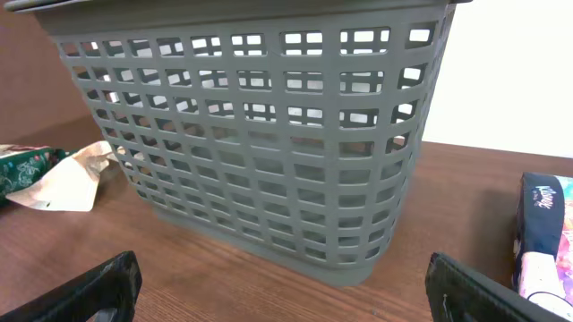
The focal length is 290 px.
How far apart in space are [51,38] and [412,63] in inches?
12.61

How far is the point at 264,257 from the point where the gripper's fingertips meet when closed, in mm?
254

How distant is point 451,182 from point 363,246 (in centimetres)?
26.8

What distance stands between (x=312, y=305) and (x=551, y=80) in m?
0.507

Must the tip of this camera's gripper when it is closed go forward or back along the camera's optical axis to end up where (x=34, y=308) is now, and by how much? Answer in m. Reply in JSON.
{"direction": "back", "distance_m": 0.035}

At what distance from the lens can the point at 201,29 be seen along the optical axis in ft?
0.639

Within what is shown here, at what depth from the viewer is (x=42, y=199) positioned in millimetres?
475

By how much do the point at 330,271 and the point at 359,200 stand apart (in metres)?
0.098

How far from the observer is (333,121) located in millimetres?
187

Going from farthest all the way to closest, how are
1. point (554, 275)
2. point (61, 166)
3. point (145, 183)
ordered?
1. point (61, 166)
2. point (145, 183)
3. point (554, 275)

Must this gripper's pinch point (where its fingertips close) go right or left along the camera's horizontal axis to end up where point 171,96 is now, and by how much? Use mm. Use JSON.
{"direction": "left", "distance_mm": 95}

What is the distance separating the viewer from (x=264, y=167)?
254 mm

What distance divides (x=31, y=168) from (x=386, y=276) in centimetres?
61.3

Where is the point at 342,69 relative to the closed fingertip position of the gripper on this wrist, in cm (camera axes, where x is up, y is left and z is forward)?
(8.7, -3.3, 7.0)

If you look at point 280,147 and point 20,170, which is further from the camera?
point 20,170

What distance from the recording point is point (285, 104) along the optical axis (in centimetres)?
19.6

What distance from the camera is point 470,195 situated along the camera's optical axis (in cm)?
40.9

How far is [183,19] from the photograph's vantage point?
195 mm

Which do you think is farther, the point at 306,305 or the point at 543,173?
the point at 543,173

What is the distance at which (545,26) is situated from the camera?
0.430 meters

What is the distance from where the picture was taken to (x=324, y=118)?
188 mm

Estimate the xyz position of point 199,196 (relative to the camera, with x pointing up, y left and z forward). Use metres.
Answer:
(-0.040, 0.094, 0.323)

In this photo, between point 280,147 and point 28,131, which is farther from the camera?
point 28,131

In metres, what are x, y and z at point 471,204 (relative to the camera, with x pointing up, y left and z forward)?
(-0.060, -0.256, 0.393)

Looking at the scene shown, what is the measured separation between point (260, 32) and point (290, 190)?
125 millimetres

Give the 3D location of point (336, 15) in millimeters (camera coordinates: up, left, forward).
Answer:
(76, -27, 151)

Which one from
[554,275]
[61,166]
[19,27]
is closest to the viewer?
[554,275]
